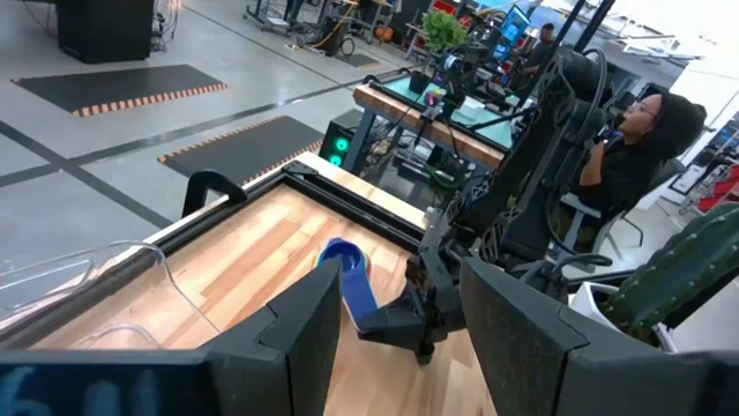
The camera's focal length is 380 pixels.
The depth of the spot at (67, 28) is 2.7m.
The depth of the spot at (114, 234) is 1.6m.
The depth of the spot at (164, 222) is 1.8m.
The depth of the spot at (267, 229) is 0.6m.
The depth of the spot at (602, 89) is 0.5m.
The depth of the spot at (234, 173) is 2.3m.
